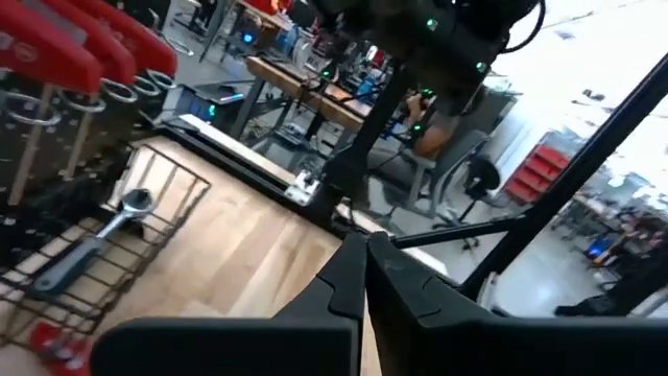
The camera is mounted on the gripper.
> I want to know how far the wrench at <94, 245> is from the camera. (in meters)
0.338 meters, roughly.
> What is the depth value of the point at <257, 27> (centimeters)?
Estimated at 464.9 centimeters.
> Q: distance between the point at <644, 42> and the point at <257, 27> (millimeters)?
About 5007 millimeters, straight-line.
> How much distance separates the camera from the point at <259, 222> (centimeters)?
It's roughly 60.6 centimeters from the lens.
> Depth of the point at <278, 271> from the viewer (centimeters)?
About 52.1 centimeters from the camera.
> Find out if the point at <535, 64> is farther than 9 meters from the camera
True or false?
False.
